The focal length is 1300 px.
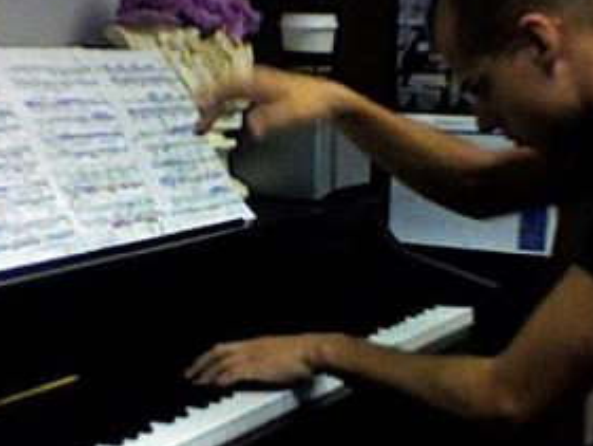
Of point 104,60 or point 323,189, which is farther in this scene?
point 323,189

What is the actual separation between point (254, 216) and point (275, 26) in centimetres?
62

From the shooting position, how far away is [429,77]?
2165 millimetres

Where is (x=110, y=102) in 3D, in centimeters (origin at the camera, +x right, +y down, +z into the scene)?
(-22, -15, 157)

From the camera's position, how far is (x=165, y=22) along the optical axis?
1760 mm

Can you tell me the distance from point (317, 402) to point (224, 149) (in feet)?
1.44

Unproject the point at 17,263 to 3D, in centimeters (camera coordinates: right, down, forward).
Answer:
(-28, 4, 132)

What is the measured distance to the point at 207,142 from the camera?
1.71 m

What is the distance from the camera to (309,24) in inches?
81.1

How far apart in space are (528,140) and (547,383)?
0.97ft

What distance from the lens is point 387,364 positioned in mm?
1467

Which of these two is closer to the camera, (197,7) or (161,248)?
(161,248)

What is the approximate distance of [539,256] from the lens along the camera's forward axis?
7.01 ft

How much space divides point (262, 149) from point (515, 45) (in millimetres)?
628

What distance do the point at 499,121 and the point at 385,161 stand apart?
405mm

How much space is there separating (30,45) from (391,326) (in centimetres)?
68

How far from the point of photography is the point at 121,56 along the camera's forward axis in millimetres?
1639

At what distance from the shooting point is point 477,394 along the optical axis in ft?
4.54

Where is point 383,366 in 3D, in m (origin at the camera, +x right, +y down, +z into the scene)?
(0.10, 0.16, 1.47)

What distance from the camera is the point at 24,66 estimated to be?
4.88 feet
